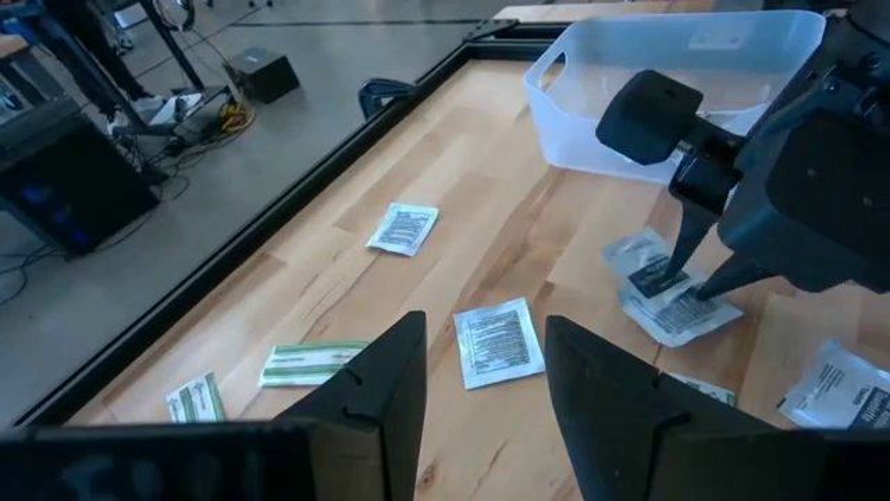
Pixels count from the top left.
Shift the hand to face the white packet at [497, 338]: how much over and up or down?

right 2.1 cm, down 9.9 cm

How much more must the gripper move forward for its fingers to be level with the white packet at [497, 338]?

around 16.5 cm

